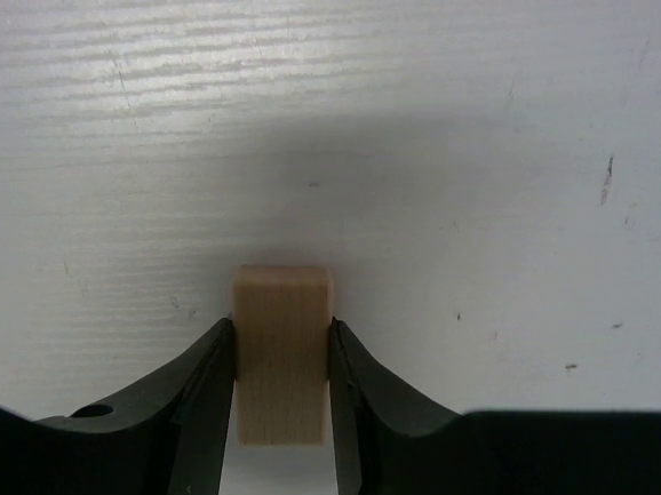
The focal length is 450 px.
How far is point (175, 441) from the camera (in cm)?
7.4
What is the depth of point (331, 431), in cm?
16.2
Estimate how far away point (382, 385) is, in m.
0.090
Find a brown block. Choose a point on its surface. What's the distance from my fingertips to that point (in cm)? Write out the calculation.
Where the fingertips would meet: at (283, 331), depth ≈ 14.9 cm
Brown block: at (283, 303), depth ≈ 13.1 cm
Ahead = object depth − fingertip depth = 13.1 − 14.9 = -1.8 cm
Right of the fingertips ≈ 0.1 cm
Down from the fingertips ≈ -1.0 cm
Total distance = √(ahead² + right² + down²) = √((-1.8)² + 0.1² + (-1.0)²) = 2.1 cm
